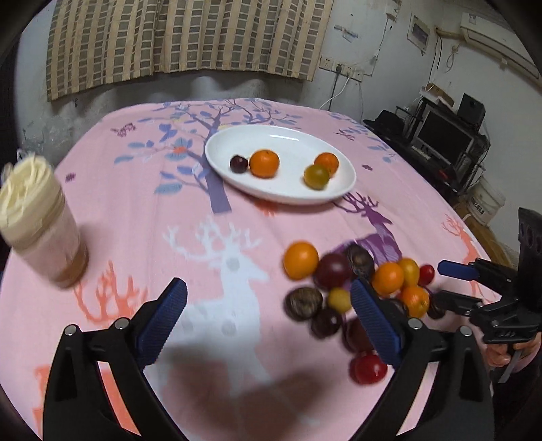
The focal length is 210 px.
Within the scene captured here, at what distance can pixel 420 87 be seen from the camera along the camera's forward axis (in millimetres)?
1062

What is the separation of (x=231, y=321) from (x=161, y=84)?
3.496ft

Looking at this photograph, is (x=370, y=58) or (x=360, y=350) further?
(x=370, y=58)

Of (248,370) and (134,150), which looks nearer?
(248,370)

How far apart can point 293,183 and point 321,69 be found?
1049 millimetres

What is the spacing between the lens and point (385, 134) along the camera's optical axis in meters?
1.04

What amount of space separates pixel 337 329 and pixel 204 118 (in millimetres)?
488

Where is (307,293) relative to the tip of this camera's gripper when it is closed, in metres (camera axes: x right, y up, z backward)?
(0.035, -0.028, -0.045)

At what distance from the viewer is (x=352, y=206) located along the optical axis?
306 mm

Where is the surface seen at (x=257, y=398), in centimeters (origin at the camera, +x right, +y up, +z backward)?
(-0.8, -13.3, -11.8)

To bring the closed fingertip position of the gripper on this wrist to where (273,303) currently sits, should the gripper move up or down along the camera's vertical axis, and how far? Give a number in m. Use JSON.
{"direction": "down", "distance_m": 0.039}

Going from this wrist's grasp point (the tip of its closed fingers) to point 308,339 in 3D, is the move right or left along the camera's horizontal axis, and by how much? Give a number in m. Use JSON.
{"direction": "right", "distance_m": 0.035}

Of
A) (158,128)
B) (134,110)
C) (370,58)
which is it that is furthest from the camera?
(370,58)

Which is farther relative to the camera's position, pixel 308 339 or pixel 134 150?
pixel 134 150

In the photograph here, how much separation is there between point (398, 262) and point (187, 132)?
433mm

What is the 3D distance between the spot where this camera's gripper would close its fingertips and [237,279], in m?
0.07

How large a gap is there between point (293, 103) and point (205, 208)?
1.06 meters

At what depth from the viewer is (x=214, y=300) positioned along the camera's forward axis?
173mm

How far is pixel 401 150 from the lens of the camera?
3.211 feet

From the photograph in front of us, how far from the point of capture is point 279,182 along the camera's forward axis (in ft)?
1.01

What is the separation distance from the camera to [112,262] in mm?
168

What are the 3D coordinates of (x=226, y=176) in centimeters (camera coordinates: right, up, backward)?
(-5.2, 5.8, -25.0)

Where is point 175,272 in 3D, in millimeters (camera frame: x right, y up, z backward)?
(-88, -47, -181)

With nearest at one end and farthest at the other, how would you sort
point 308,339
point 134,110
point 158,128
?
point 308,339 < point 158,128 < point 134,110

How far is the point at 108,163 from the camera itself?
0.27 meters

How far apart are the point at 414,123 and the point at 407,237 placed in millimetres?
1464

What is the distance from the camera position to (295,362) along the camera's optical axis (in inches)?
5.68
